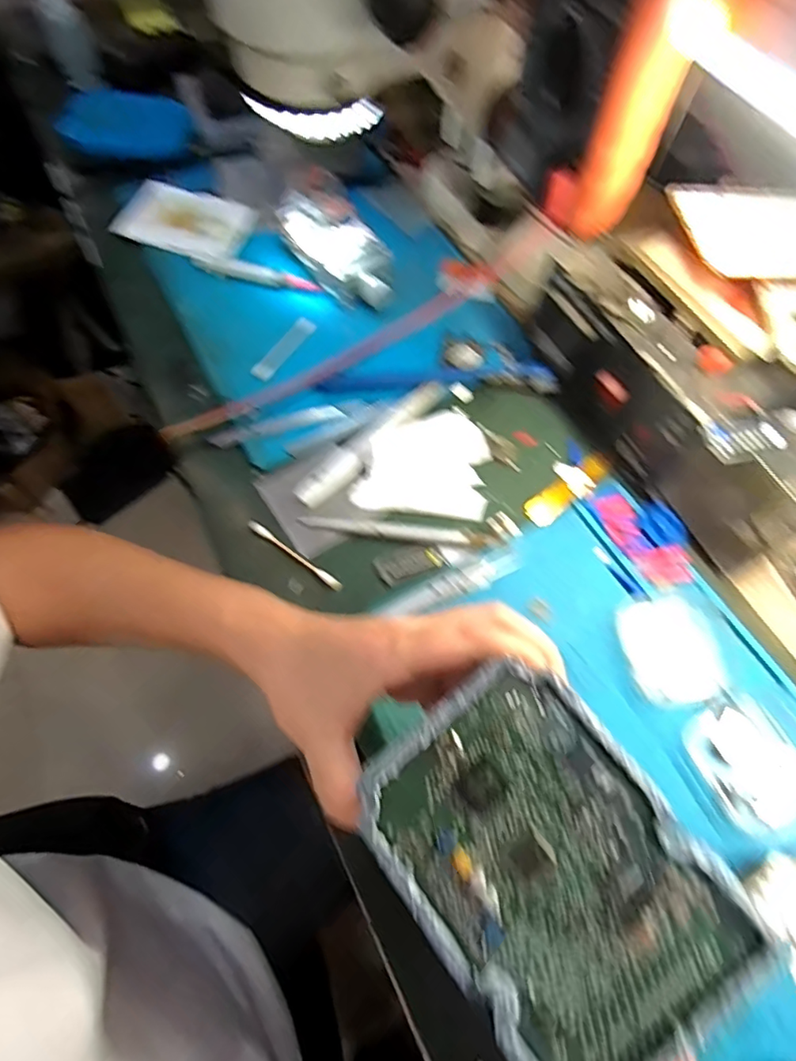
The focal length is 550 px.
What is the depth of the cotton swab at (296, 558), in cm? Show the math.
Edges: (248, 523), (341, 589)
Actual size parallel to the image plane ~ 7.7 cm
Size in the image = sqrt((341 - 248)**2 + (589 - 523)**2) = 114 px
Depth = focal length * actual size / size in the image = 550 * 7.7 / 114 = 37.1 cm
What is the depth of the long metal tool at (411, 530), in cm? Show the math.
Edges: (297, 519), (500, 541)
Actual size parallel to the image plane ~ 13.9 cm
Size in the image = sqrt((500 - 297)**2 + (541 - 519)**2) = 204 px
Depth = focal length * actual size / size in the image = 550 * 13.9 / 204 = 37.5 cm
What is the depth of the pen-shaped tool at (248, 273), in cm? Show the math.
Edges: (189, 258), (323, 291)
Actual size parallel to the image plane ~ 12.0 cm
Size in the image = sqrt((323 - 189)**2 + (291 - 258)**2) = 138 px
Depth = focal length * actual size / size in the image = 550 * 12.0 / 138 = 47.8 cm
